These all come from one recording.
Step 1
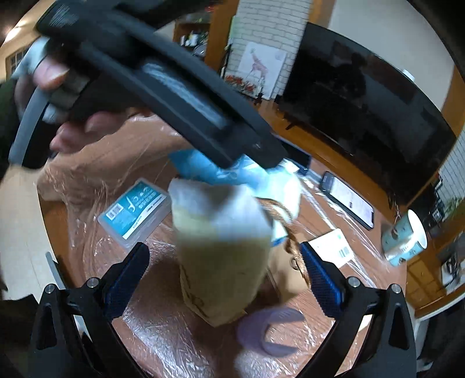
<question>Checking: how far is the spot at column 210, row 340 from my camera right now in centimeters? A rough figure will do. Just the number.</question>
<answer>14</answer>
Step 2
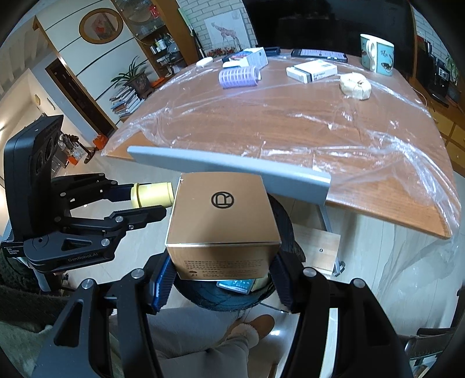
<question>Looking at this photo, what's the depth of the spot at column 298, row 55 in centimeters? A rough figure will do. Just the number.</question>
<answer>30</answer>
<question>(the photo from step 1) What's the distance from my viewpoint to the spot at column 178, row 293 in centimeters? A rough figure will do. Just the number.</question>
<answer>17</answer>
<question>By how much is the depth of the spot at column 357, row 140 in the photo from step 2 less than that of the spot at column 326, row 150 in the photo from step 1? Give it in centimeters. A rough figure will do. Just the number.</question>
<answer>90</answer>
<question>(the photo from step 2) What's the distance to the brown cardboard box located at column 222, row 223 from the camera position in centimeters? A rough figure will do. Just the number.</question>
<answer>9</answer>
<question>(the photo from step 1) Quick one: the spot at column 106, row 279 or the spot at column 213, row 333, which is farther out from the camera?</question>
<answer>spot at column 213, row 333</answer>
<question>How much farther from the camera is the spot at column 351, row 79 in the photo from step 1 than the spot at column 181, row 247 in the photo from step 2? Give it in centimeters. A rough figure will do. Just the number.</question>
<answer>61</answer>
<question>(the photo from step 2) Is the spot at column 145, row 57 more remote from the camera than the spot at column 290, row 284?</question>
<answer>yes</answer>
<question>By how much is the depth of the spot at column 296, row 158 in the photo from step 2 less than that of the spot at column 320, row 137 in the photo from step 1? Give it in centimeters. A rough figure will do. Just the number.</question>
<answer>95</answer>
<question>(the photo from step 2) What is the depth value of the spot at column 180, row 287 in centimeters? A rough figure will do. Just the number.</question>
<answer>28</answer>
